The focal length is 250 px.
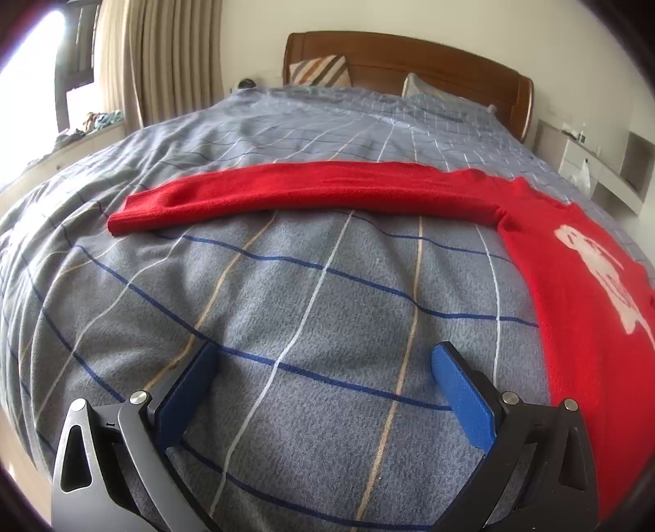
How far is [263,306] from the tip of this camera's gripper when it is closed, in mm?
42

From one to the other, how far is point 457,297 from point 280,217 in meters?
0.112

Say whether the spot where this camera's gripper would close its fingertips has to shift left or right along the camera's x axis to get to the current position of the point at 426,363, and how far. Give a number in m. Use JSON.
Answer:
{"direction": "right", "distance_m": 0.039}

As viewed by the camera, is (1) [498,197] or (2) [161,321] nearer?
(2) [161,321]

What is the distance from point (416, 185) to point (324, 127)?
0.293 metres

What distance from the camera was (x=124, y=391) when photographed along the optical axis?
0.064 metres

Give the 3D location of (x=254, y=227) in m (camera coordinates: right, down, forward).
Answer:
(-0.042, -0.027, 0.147)

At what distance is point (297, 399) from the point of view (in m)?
0.076

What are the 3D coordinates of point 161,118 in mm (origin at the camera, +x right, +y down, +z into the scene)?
(-1191, -1122, 1309)

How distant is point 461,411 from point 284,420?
60mm

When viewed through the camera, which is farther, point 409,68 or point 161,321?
point 409,68

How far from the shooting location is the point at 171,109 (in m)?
1.355

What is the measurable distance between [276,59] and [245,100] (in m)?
1.103

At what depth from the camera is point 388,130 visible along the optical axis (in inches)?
19.04

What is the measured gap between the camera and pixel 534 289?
0.111 m

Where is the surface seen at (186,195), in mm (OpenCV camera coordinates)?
(-110, -61, 174)

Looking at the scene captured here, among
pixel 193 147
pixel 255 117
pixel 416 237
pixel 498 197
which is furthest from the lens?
pixel 255 117

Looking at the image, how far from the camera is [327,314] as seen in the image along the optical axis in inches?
4.03

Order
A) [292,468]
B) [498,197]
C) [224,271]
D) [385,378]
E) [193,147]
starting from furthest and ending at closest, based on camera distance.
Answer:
[193,147]
[498,197]
[224,271]
[385,378]
[292,468]

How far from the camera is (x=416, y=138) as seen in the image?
0.444 metres

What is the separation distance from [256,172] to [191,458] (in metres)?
0.208

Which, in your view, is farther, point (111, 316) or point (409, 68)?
point (409, 68)

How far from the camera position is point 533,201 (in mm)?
254

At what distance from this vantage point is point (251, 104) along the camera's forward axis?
0.832m

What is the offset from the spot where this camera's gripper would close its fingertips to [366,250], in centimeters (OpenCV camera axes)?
(2.3, -4.6, 0.4)

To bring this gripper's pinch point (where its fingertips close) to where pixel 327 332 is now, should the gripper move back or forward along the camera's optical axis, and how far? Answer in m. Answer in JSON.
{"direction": "back", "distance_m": 0.034}

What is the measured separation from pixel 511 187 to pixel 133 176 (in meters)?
0.524
